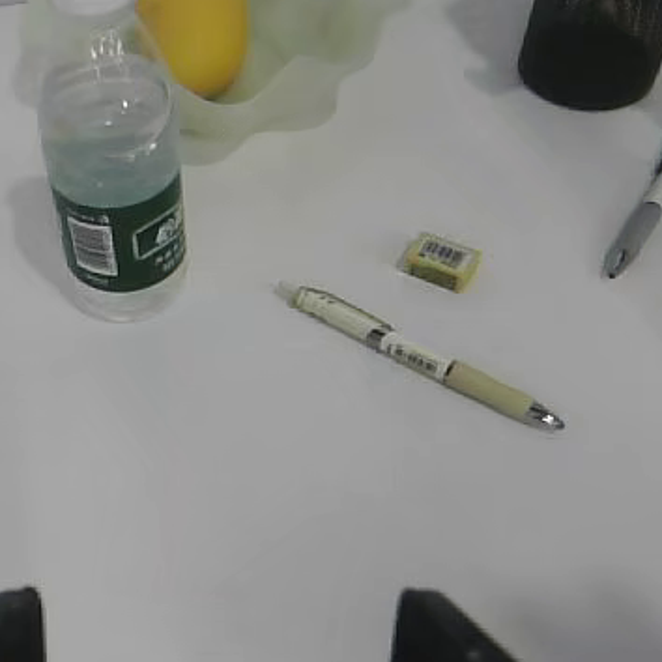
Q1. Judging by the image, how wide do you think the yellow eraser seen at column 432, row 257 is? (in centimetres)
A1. ~2.2 cm

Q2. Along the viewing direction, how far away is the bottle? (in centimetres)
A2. ~36.5 cm

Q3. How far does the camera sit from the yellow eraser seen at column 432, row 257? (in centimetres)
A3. ~45.6 cm

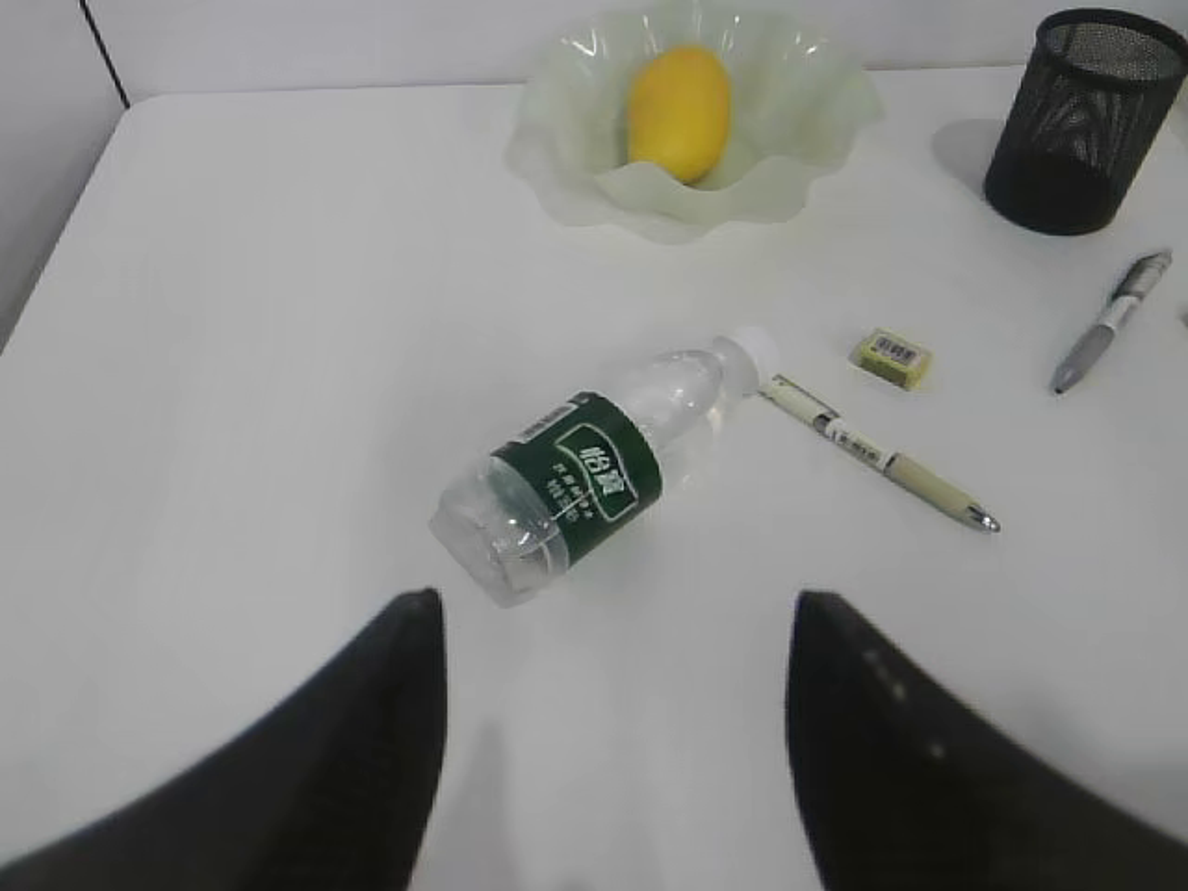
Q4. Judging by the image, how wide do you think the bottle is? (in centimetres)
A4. ~5.6 cm

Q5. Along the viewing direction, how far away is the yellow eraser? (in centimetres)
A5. ~47.1 cm

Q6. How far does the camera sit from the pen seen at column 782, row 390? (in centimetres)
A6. ~46.1 cm

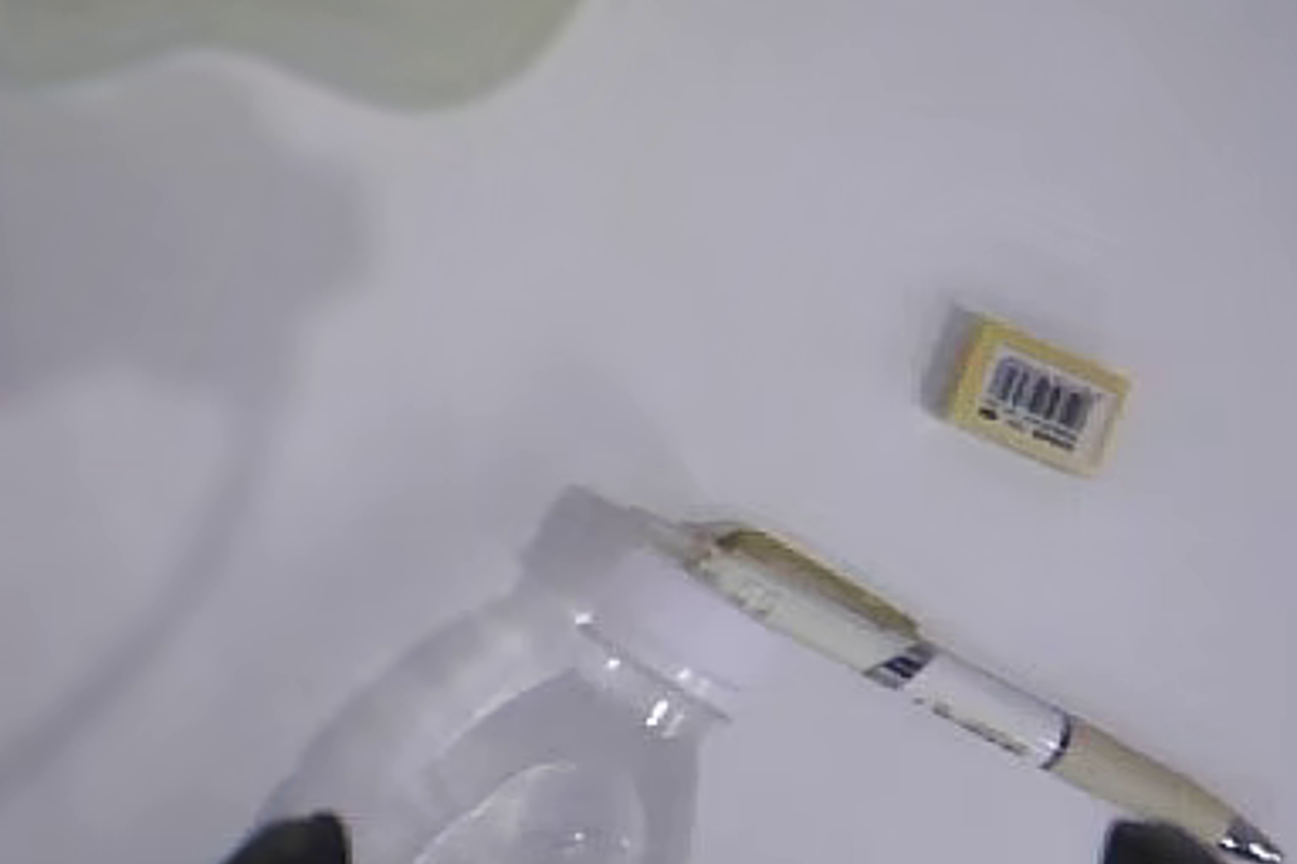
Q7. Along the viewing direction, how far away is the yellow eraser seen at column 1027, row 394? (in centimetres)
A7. ~32.9 cm

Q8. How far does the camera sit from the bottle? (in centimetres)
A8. ~33.3 cm

